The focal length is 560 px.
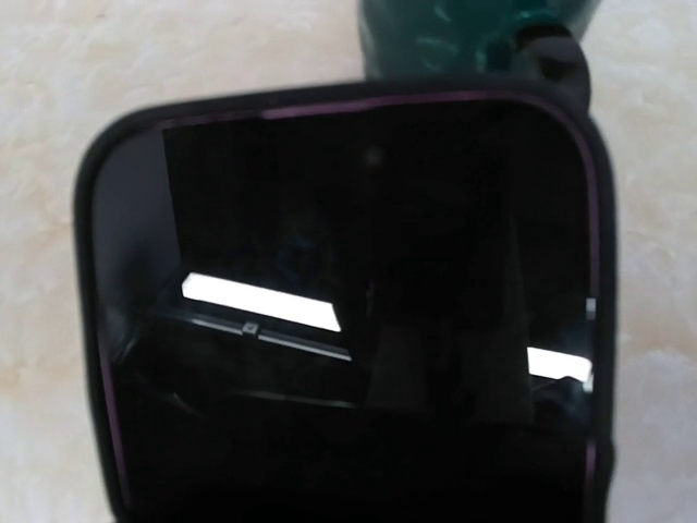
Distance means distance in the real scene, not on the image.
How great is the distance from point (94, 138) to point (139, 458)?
0.583ft

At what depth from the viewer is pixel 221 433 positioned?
7.8 centimetres

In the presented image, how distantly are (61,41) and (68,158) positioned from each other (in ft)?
0.249

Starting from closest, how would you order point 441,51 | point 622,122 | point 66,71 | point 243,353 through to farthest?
point 243,353 → point 441,51 → point 622,122 → point 66,71

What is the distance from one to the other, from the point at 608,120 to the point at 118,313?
21.1 centimetres

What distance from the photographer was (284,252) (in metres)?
0.073

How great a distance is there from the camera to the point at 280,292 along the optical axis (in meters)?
0.074

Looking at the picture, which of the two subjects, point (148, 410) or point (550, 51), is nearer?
point (148, 410)

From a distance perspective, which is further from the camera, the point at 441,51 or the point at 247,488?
the point at 441,51

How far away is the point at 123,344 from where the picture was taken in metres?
0.078

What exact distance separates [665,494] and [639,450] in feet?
0.055

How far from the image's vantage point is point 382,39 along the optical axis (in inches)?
7.16

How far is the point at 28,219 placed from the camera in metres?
0.204

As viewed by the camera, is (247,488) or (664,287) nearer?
(247,488)

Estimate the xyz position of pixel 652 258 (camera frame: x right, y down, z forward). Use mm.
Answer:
(115, -1, 190)

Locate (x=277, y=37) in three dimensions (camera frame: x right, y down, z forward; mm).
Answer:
(-30, -101, 239)

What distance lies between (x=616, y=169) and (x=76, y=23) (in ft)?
0.855

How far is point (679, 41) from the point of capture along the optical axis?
237mm

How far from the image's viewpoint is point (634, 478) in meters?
0.158

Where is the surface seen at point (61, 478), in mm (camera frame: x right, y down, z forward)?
(-92, 71, 163)

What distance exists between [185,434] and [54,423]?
0.121 m

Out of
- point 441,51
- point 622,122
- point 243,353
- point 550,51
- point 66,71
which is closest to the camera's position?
point 243,353

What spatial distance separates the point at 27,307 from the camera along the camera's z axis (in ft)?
0.618
